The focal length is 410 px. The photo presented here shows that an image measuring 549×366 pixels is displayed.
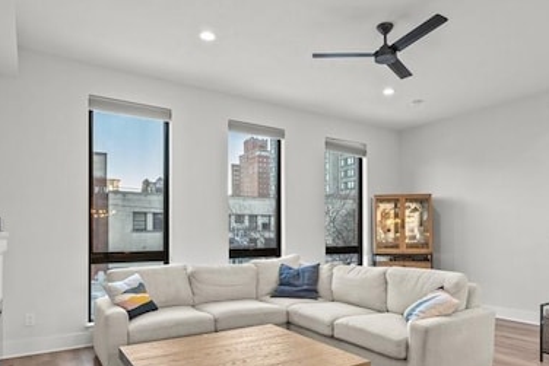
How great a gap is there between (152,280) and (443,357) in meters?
2.72

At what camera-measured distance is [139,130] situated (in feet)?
16.0

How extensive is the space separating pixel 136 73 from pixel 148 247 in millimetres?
1914

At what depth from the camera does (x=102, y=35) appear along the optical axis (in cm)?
388

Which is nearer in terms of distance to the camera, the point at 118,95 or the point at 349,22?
the point at 349,22

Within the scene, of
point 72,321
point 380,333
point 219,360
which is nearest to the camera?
point 219,360

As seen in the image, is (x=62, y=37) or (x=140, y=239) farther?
(x=140, y=239)

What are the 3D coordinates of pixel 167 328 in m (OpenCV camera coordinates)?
(-0.90, 1.24, 3.41)

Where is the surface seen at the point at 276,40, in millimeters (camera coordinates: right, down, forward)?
(37, -1259, 3854)

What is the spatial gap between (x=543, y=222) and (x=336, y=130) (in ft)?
10.1

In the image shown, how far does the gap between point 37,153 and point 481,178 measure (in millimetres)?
5450

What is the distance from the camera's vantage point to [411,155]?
6834mm

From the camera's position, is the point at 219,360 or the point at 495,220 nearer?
the point at 219,360

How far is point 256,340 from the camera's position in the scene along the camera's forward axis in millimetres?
2896

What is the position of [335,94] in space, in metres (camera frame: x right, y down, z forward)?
(0.78, -1.09, 5.27)

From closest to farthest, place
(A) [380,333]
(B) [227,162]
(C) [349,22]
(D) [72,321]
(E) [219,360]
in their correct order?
(E) [219,360] < (A) [380,333] < (C) [349,22] < (D) [72,321] < (B) [227,162]

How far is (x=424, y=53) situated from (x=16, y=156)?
4026 mm

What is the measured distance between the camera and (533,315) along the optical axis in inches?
190

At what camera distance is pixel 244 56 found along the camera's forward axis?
4.21m

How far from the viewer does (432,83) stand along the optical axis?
4868mm

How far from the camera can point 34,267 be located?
404 cm

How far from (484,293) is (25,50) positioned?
609 cm

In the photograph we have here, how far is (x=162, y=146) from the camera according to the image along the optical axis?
496 centimetres
